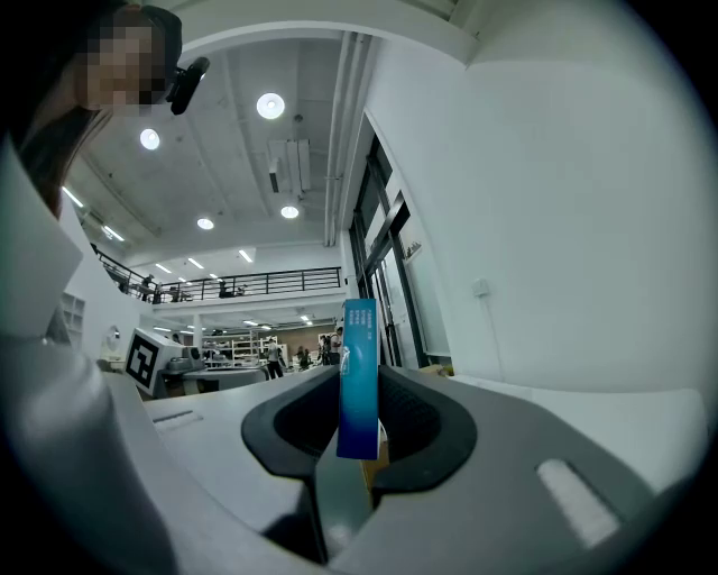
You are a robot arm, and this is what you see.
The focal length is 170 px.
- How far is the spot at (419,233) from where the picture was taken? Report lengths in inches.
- 53 inches
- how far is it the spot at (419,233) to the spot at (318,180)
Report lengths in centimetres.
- 446 centimetres
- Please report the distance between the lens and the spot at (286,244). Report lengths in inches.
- 227 inches
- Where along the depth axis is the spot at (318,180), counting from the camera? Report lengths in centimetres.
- 449 centimetres
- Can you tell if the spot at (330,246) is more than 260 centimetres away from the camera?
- Yes
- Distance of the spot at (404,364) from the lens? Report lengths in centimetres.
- 256 centimetres
